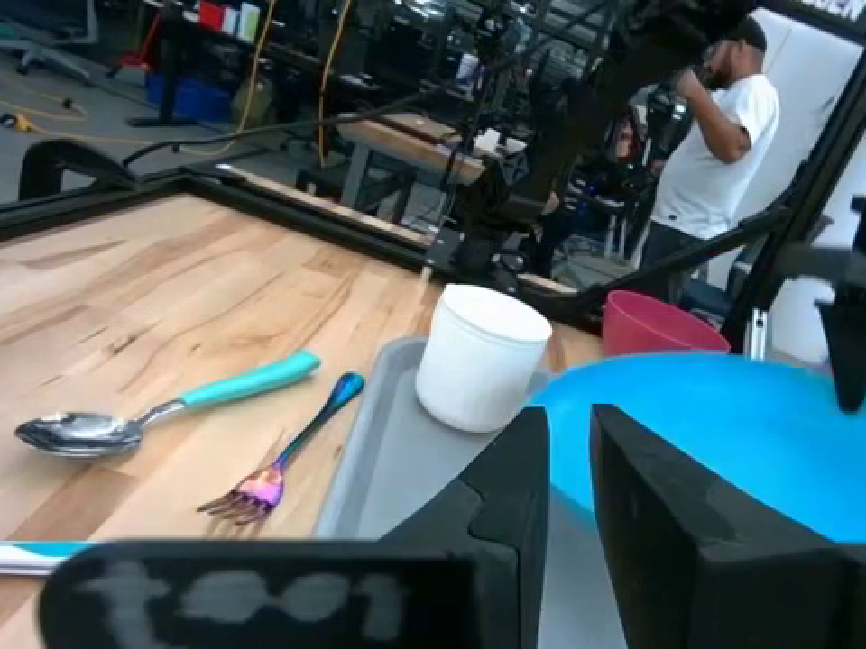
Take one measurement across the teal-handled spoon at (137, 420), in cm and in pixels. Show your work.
Physical span ~ 16.4 cm
Edges: (33, 447), (300, 379)
Span in the image = sqrt((300 - 33)**2 + (447 - 379)**2) = 276 px
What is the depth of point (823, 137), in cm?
73.3
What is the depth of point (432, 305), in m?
0.663
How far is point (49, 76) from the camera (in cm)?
387.1
